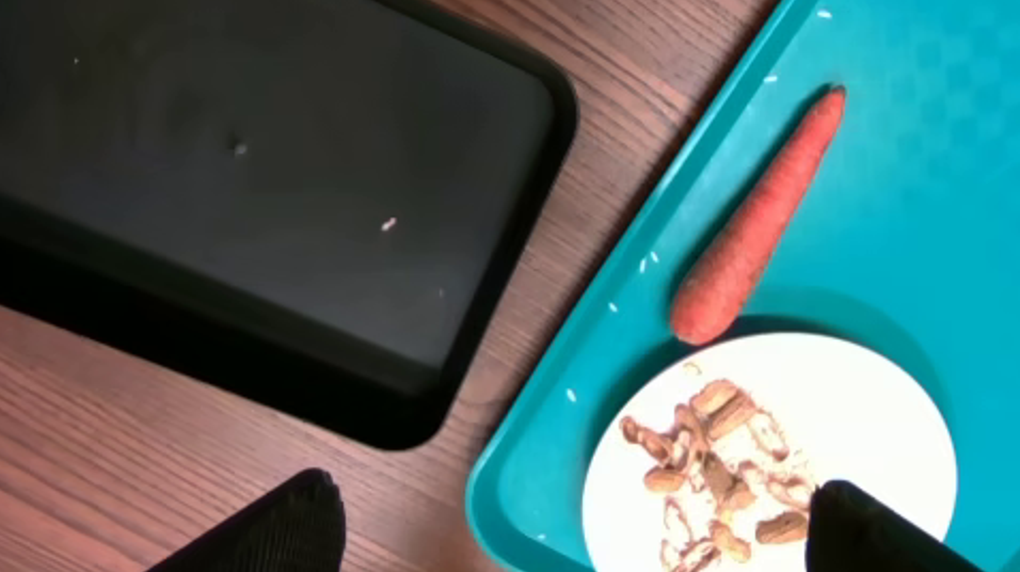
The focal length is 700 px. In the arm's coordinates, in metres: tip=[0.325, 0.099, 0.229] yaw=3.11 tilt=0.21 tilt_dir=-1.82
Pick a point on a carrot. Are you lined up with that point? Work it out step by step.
Carrot: at (715, 289)
Spot straight below the gripper: (554, 206)
Offset right in the image ≈ 0.071 m
Offset up in the image ≈ -0.032 m
Image right, in the arm's axes = (cos(yaw), sin(yaw)) = (cos(3.11), sin(3.11)) = (-1.000, 0.032)
Image up, in the arm's axes = (-sin(yaw), cos(yaw)) = (-0.032, -1.000)
Move = offset right × image right + offset up × image up = 0.071 × (-1.000, 0.032) + (-0.032) × (-0.032, -1.000) = (-0.070, 0.034) m
Goal = tip + move = (0.325, 0.099) + (-0.070, 0.034) = (0.255, 0.133) m
Distance to move = √((-0.070)² + 0.034²) = 0.078 m
Lined up (within 0.02 m)? 0.078 ≥ 0.02, so no
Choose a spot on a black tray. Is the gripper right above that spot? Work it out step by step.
Black tray: at (231, 154)
Spot straight below the gripper: (554, 206)
Offset right in the image ≈ -0.145 m
Offset up in the image ≈ 0.024 m
Image right, in the arm's axes = (cos(yaw), sin(yaw)) = (cos(3.11), sin(3.11)) = (-1.000, 0.032)
Image up, in the arm's axes = (-sin(yaw), cos(yaw)) = (-0.032, -1.000)
Move = offset right × image right + offset up × image up = -0.145 × (-1.000, 0.032) + 0.024 × (-0.032, -1.000) = (0.144, -0.029) m
Goal = tip + move = (0.325, 0.099) + (0.144, -0.029) = (0.469, 0.070) m
Distance to move = √(0.144² + (-0.029)²) = 0.147 m
Lined up (within 0.02 m)? 0.147 ≥ 0.02, so no
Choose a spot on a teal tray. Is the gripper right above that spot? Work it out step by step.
Teal tray: at (1018, 246)
Spot straight below the gripper: (554, 206)
Offset right in the image ≈ 0.224 m
Offset up in the image ≈ -0.018 m
Image right, in the arm's axes = (cos(yaw), sin(yaw)) = (cos(3.11), sin(3.11)) = (-1.000, 0.032)
Image up, in the arm's axes = (-sin(yaw), cos(yaw)) = (-0.032, -1.000)
Move = offset right × image right + offset up × image up = 0.224 × (-1.000, 0.032) + (-0.018) × (-0.032, -1.000) = (-0.223, 0.025) m
Goal = tip + move = (0.325, 0.099) + (-0.223, 0.025) = (0.102, 0.124) m
Distance to move = √((-0.223)² + 0.025²) = 0.224 m
Lined up (within 0.02 m)? 0.224 ≥ 0.02, so no
